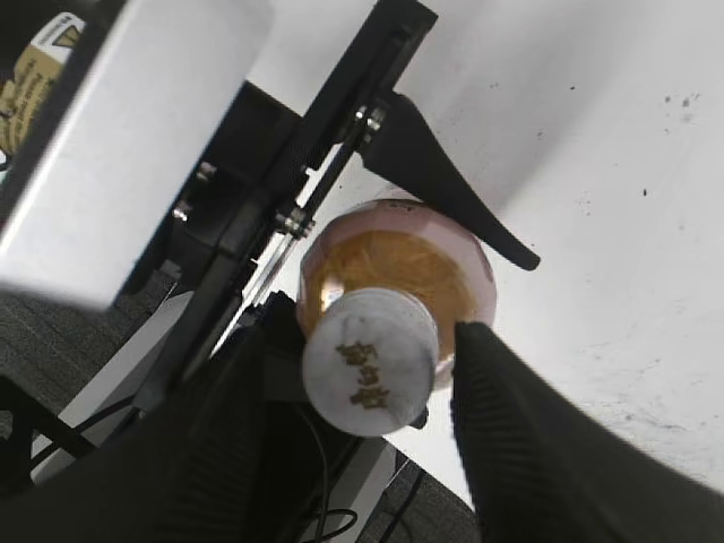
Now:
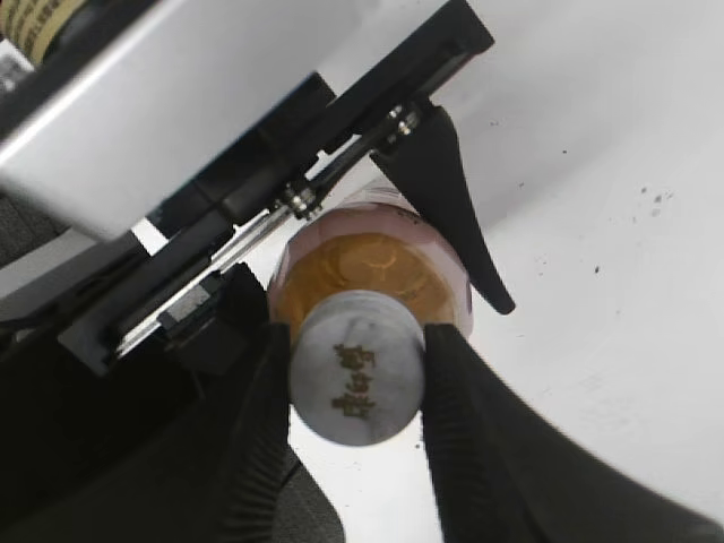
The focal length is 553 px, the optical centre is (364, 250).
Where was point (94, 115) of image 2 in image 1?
[52, 209]
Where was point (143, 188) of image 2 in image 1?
[116, 257]
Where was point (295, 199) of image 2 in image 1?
[287, 221]
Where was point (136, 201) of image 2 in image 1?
[115, 271]
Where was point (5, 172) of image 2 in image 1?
[1, 276]
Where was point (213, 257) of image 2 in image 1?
[244, 294]
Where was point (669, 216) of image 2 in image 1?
[704, 119]
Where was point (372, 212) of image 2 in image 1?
[368, 211]
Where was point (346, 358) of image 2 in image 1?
[350, 356]
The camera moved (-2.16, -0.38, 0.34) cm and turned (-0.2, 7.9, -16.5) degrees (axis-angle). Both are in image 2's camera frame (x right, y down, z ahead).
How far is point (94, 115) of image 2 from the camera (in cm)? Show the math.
In image 1: (52, 209)
Lens distortion: small
With the camera's turn undone = (52, 209) rotated by (0.2, -7.9, 16.5) degrees = (-29, 97)
Disparity in x = -29 − 94 = -123 px
Pixels from centre = -29 − 364 = -393 px
Depth = (focal length × move right − pixels from centre × move ahead) / disparity = (553 × (-2.16) − (-393) × 0.34) / (-123) = (-1194.48 − (-133.62)) / (-123) = -1060.86 / (-123) = 8.6 cm
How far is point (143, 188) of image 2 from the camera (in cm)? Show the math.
In image 1: (116, 257)
Lens distortion: small
With the camera's turn undone = (116, 257) rotated by (0.2, -7.9, 16.5) degrees = (28, 168)
Disparity in x = 28 − 143 = -115 px
Pixels from centre = 28 − 364 = -336 px
Depth = (focal length × move right − pixels from centre × move ahead) / disparity = (553 × (-2.16) − (-336) × 0.34) / (-115) = (-1194.48 − (-114.24)) / (-115) = -1080.24 / (-115) = 9.4 cm
